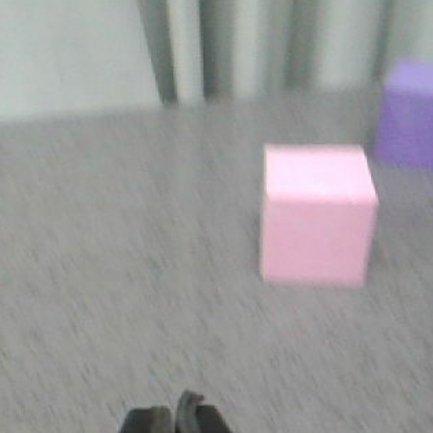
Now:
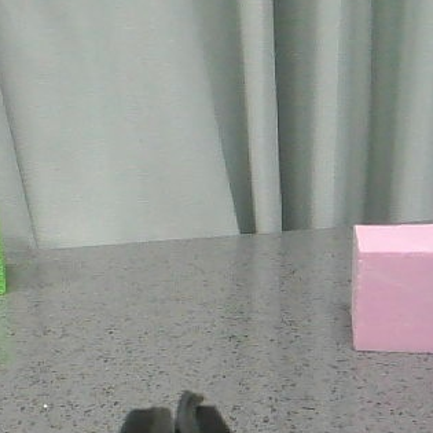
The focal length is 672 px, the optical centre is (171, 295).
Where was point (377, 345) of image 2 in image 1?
[281, 277]
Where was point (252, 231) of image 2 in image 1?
[172, 98]
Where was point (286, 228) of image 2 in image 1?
[207, 93]
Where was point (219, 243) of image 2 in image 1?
[139, 123]
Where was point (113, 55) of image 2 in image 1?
out of view
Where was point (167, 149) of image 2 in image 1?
[81, 14]
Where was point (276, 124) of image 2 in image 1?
out of view
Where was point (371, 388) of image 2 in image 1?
[272, 328]
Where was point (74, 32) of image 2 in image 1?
out of view
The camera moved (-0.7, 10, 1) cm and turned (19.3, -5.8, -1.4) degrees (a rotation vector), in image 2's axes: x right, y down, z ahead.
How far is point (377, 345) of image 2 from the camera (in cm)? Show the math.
Match in image 1: (281, 277)
Lens distortion: small
Without the rotation = (281, 277) rotated by (-19.3, 5.8, 1.4) degrees = (358, 517)
Disparity in y = 517 - 345 = 172 px
Pixels from centre = 517 - 295 = 222 px
Depth = (focal length · move down - pixels from centre · move ahead) / disparity = (672 · 10 - 222 · 1) / 172 = (6720 - 222) / 172 = 6498 / 172 = 37.8 cm
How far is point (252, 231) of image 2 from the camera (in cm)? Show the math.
Match in image 1: (172, 98)
Lens distortion: small
Without the rotation = (172, 98) rotated by (-19.3, 5.8, 1.4) degrees = (241, 330)
Disparity in y = 330 - 231 = 99 px
Pixels from centre = 330 - 295 = 35 px
Depth = (focal length · move down - pixels from centre · move ahead) / disparity = (672 · 10 - 35 · 1) / 99 = (6720 - 35) / 99 = 6685 / 99 = 67.5 cm
